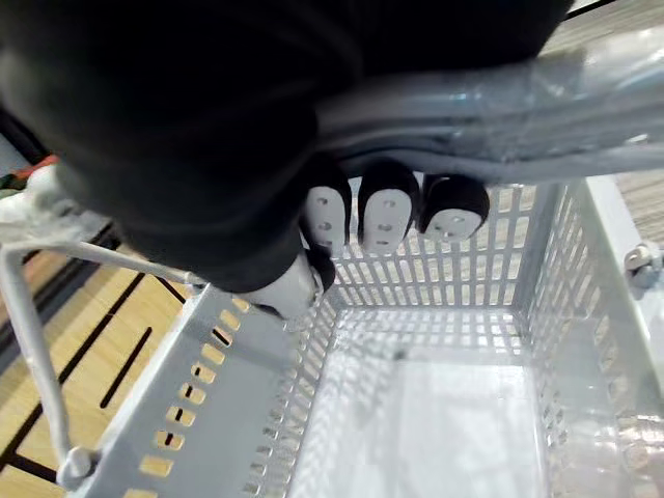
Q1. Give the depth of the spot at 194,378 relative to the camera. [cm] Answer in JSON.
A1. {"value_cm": 21}

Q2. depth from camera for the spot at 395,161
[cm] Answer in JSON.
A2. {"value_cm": 8}

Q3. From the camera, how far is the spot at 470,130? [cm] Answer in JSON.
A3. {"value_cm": 7}

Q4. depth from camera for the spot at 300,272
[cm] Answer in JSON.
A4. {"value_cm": 9}

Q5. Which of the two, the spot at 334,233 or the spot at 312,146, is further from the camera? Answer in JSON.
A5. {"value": "spot at 334,233"}

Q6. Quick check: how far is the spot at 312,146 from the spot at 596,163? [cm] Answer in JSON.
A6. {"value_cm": 7}

